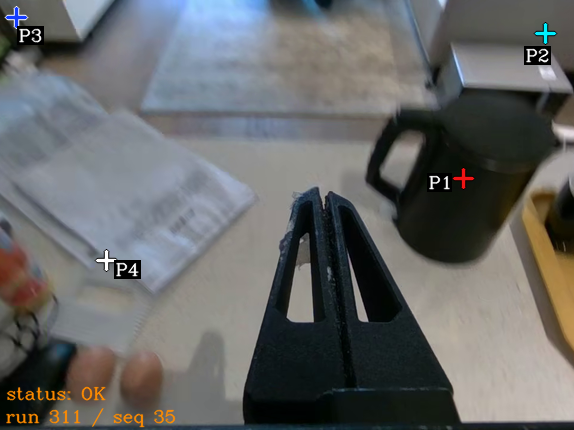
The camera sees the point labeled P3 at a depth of 218 cm.
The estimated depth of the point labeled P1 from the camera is 41 cm.
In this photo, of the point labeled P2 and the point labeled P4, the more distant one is the point labeled P2.
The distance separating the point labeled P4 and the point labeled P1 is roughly 46 cm.
